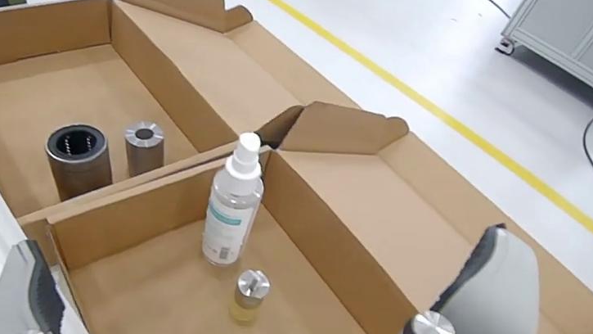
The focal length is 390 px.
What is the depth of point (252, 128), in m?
0.415
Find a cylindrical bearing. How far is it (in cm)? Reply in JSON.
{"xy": [80, 155], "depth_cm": 33.3}
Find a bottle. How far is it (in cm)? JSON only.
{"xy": [236, 195], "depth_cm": 29.7}
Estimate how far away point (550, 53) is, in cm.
236.2
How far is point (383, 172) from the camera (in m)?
0.488
